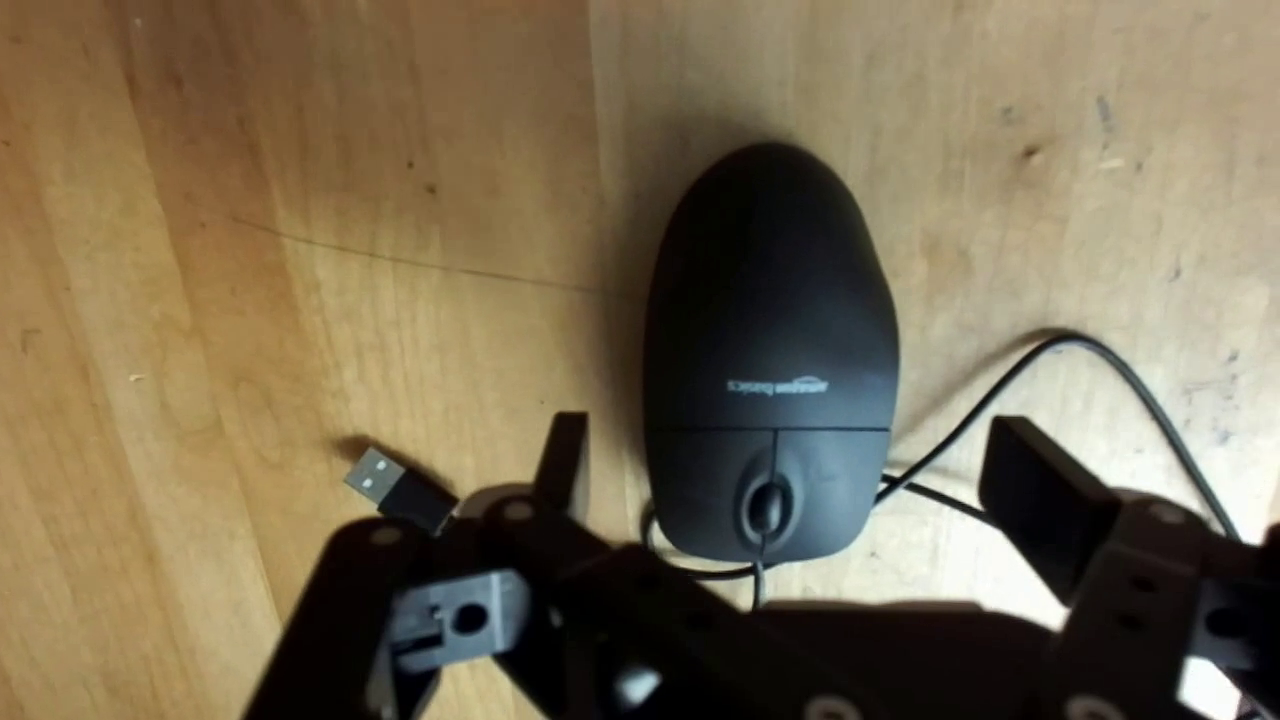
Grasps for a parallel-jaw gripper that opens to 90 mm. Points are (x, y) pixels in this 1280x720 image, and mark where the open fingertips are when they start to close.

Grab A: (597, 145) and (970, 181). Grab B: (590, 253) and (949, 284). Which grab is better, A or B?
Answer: B

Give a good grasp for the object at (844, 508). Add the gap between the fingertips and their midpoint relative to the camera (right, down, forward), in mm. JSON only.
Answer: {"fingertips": [[604, 354], [921, 359]], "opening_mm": 81, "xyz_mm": [30, -2, 187]}

